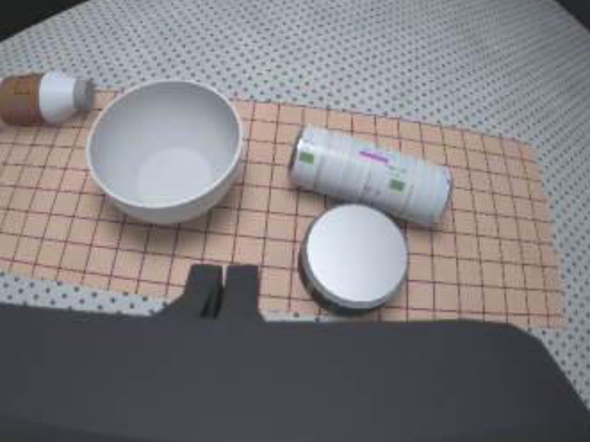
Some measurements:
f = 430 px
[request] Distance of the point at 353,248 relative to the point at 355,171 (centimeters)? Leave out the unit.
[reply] 6.0
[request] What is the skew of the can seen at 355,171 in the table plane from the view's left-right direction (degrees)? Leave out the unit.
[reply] 16
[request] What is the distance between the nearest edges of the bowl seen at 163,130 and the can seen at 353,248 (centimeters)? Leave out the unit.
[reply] 6.7
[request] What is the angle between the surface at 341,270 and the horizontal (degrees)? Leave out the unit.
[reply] 0
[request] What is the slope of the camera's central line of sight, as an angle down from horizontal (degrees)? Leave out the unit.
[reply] 64
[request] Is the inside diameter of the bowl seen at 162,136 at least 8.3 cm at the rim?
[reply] Yes
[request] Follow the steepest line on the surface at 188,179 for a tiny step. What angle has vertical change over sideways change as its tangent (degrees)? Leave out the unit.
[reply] 0
